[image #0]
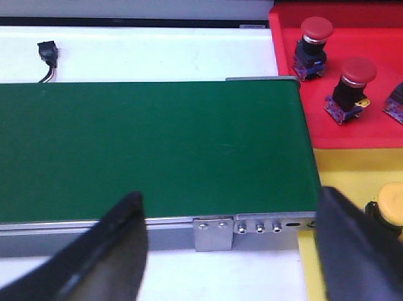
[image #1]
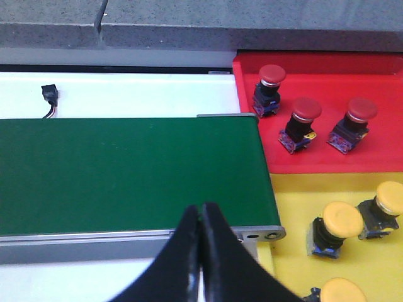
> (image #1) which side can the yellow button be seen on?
right
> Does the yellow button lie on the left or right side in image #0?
right
